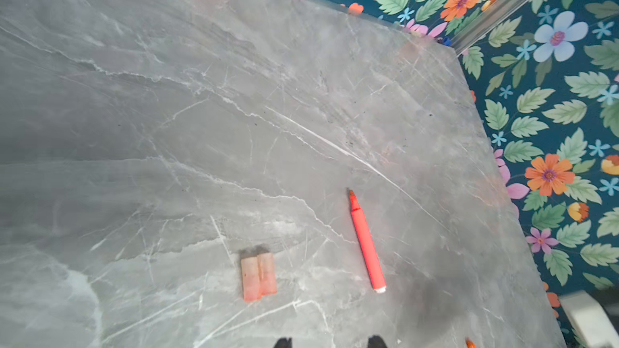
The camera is 26.7 cm above the work surface.
